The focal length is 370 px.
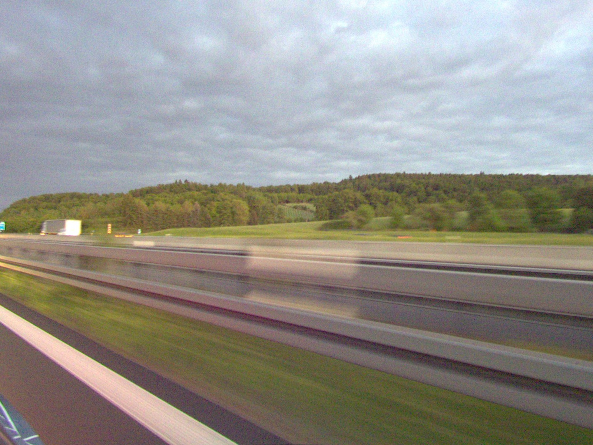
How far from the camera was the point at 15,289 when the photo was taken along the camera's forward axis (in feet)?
28.4

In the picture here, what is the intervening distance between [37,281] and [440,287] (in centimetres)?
1053

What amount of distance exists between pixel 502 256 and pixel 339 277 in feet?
27.3

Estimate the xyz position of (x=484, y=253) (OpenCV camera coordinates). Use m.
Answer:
(8.43, 1.34, 16.64)

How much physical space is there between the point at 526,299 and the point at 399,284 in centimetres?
322

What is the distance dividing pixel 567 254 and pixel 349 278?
9.30 metres

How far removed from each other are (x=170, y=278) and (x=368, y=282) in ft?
22.1

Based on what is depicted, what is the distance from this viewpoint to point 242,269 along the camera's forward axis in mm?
15466

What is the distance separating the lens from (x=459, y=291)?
9.78 metres

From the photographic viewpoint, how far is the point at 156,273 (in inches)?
395

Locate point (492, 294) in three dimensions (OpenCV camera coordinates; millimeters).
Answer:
(4862, 1745, 9225)

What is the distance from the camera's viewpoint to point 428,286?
10585 millimetres

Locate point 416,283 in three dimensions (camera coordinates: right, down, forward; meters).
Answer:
(3.55, 1.76, 10.99)

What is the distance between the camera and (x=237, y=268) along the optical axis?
51.7ft

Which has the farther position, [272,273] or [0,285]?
[272,273]

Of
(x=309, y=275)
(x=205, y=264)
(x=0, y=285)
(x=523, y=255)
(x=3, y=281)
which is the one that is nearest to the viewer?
(x=0, y=285)

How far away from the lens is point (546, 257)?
15120mm

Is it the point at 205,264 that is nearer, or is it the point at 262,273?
the point at 262,273

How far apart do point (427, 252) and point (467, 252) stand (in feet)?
6.22

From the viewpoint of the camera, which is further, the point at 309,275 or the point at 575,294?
the point at 309,275

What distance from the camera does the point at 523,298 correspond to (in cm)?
879

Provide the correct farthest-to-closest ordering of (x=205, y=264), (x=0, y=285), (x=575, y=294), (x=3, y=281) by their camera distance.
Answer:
1. (x=205, y=264)
2. (x=3, y=281)
3. (x=0, y=285)
4. (x=575, y=294)

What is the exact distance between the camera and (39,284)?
9518 millimetres
